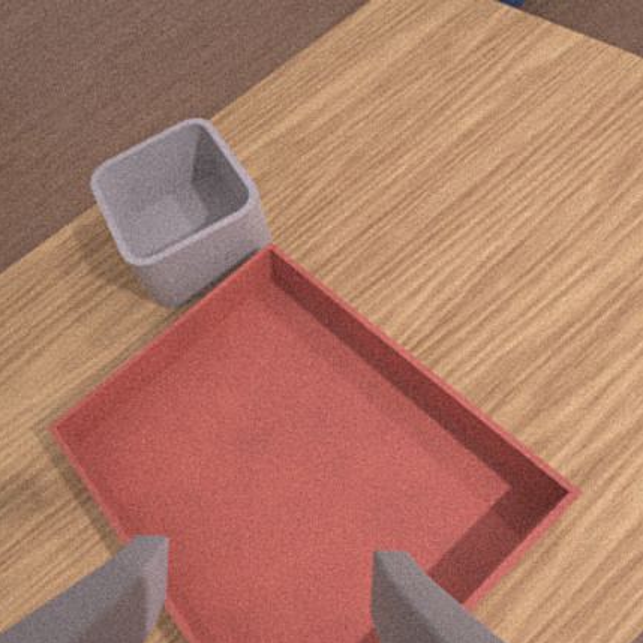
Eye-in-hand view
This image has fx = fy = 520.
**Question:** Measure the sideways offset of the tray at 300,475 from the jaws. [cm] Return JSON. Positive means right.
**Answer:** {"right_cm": 1.9}

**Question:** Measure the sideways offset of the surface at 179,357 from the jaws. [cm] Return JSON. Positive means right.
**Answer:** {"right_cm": -9.3}

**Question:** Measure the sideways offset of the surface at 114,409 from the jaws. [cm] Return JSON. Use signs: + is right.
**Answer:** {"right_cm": -14.9}

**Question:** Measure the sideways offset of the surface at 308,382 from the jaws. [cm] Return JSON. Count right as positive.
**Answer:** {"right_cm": 2.7}

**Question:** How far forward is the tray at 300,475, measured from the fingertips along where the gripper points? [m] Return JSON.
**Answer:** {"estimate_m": 0.285}

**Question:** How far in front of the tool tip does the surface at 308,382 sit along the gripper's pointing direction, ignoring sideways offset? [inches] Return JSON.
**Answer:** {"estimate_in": 12.7}

